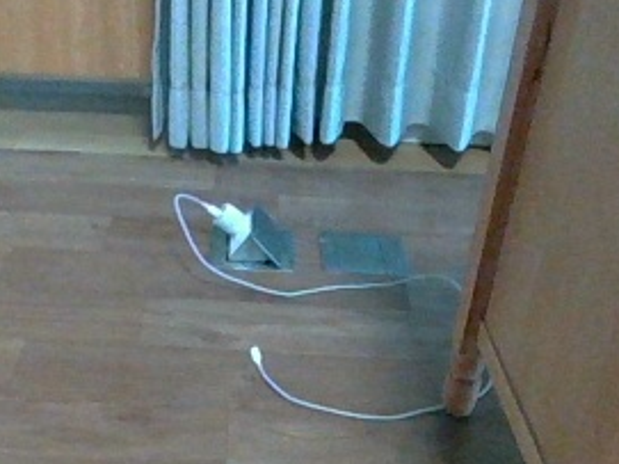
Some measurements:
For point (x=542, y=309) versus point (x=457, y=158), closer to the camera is point (x=542, y=309).
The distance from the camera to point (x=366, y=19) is 1.560 meters.
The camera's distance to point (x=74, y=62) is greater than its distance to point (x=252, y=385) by 0.607 meters.
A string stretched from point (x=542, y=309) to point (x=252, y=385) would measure 0.386 meters.
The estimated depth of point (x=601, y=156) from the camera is 0.650 meters.
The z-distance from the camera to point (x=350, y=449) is 0.946 meters.
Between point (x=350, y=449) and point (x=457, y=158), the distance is 0.856 meters.
